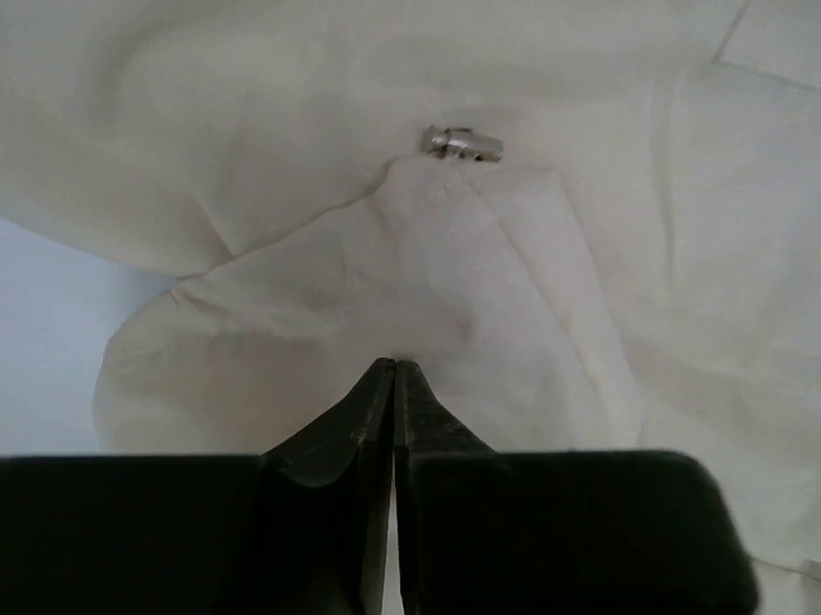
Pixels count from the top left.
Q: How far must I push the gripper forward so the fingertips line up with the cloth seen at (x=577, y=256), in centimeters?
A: About 3 centimeters.
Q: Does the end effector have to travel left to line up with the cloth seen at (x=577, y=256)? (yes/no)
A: no
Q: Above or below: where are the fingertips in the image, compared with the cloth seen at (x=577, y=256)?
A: Below.
